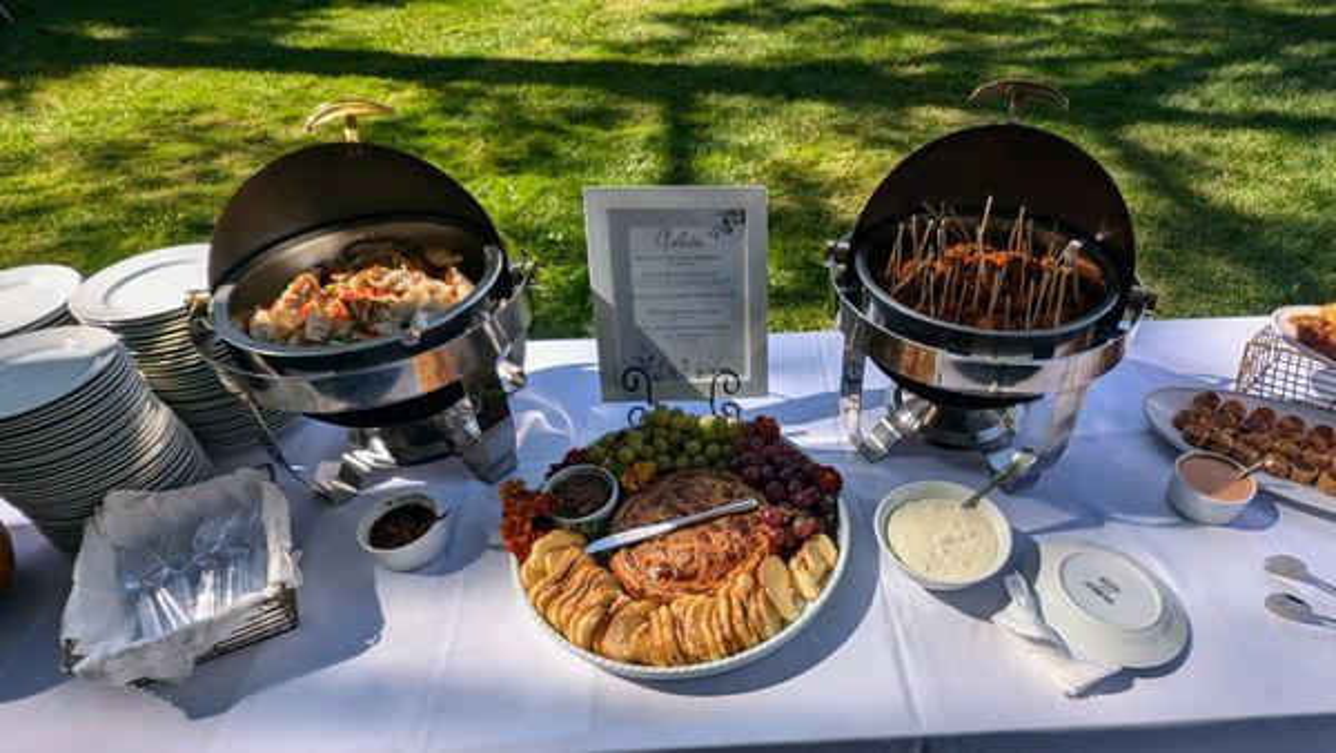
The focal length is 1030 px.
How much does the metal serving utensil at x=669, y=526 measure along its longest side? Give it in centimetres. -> I'd put the metal serving utensil at x=669, y=526 at 21.0 cm.
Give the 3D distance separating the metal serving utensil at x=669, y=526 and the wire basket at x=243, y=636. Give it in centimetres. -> Close to 48.9 cm.
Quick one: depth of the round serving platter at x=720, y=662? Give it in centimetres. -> Around 108.1 cm.
